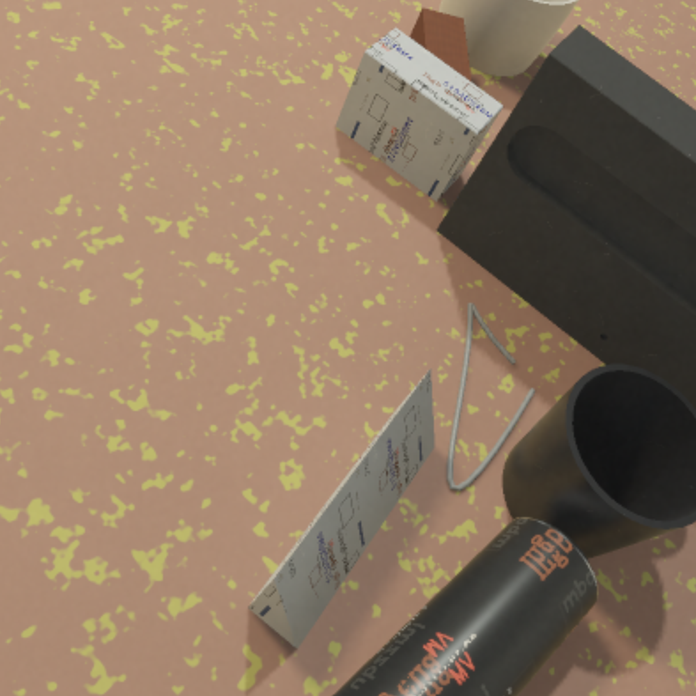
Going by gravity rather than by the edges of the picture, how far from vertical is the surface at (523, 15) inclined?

2 deg.

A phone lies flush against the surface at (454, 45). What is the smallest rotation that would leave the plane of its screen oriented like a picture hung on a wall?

90 deg.

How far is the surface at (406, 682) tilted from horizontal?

30 deg.

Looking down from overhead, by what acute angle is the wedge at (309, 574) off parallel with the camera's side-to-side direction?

55 deg.

